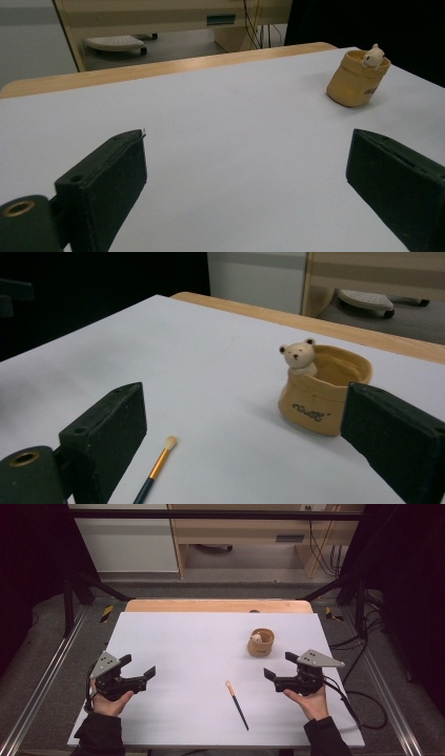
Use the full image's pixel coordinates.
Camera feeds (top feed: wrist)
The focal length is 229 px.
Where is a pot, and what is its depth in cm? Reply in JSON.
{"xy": [358, 79], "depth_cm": 36.8}
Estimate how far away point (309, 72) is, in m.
0.489
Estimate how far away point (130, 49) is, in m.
1.757
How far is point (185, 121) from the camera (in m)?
0.330
